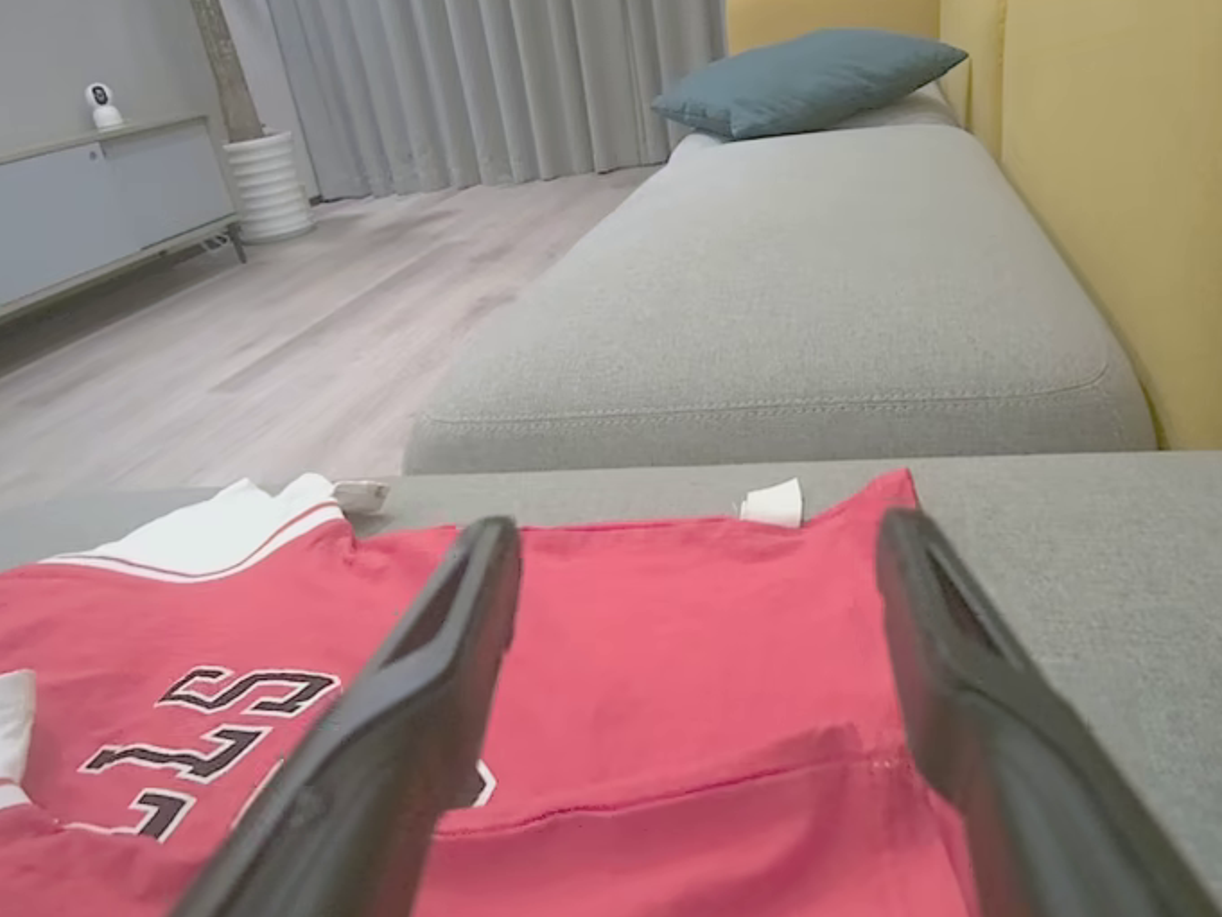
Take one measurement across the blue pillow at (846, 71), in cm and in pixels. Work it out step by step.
Real size ≈ 53.9 cm
Endpoints: (673, 121), (944, 44)
Size in pixels = sqrt((944 - 673)^2 + (121 - 44)^2) = 282 px
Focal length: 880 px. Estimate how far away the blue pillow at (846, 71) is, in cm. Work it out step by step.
Depth = focal length * real size / size in pixels = 880 * 53.9 / 282 = 168.2 cm
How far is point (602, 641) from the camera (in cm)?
32.0
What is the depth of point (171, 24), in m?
3.150
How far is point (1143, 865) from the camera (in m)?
0.064
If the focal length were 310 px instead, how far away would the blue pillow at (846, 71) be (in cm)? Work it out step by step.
Depth = focal length * real size / size in pixels = 310 * 53.9 / 282 = 59.3 cm
